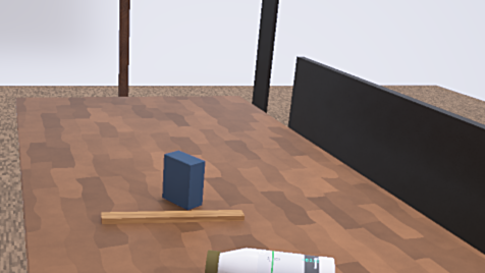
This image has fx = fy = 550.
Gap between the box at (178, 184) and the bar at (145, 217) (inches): 0.6 inches
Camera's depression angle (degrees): 17°
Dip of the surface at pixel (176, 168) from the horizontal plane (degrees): 90°
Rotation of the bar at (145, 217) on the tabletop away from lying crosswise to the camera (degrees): 14°
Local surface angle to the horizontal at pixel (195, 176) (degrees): 90°
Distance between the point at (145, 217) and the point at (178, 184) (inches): 2.9 inches
